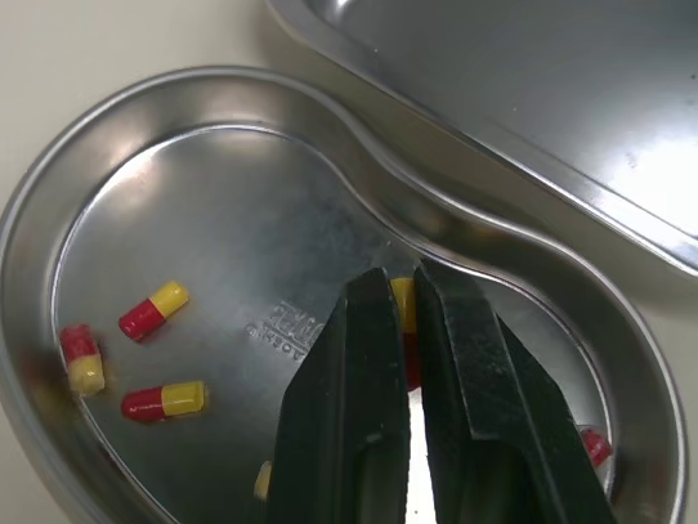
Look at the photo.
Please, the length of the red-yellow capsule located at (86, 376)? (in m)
0.018 meters.

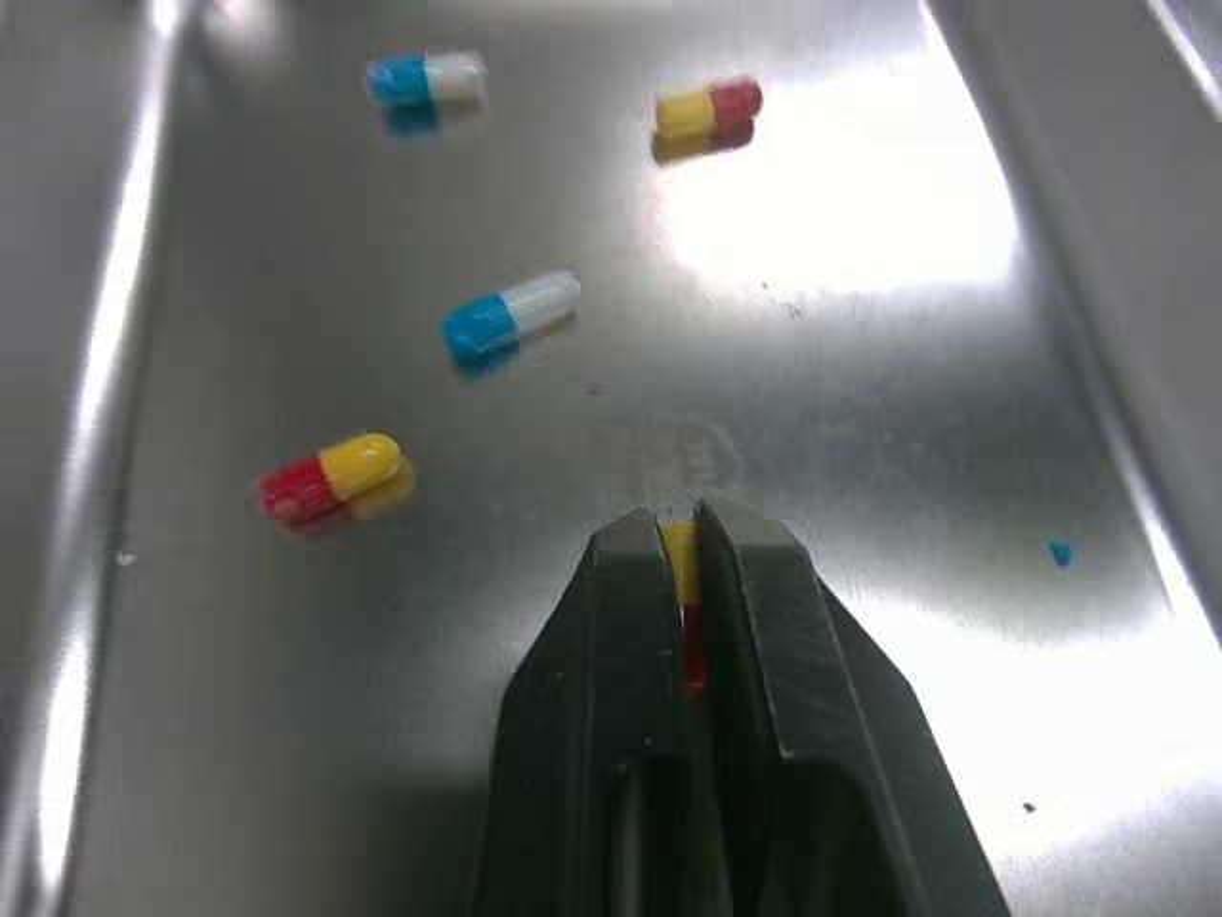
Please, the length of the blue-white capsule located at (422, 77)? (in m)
0.022 meters.

